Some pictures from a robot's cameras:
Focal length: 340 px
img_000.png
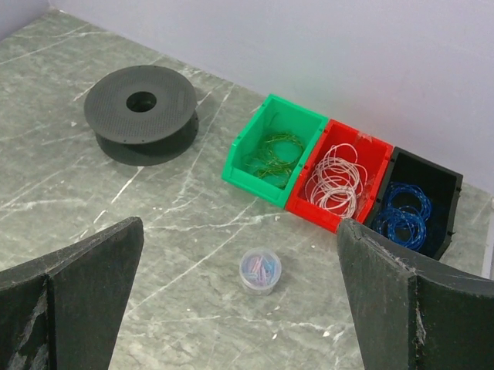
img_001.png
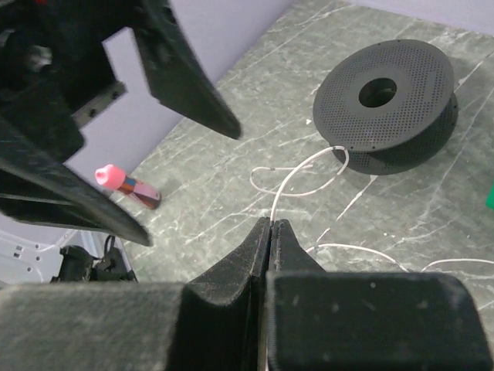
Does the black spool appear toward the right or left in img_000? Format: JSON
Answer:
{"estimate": "left"}
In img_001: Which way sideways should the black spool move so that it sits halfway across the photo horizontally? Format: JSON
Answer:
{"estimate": "left"}
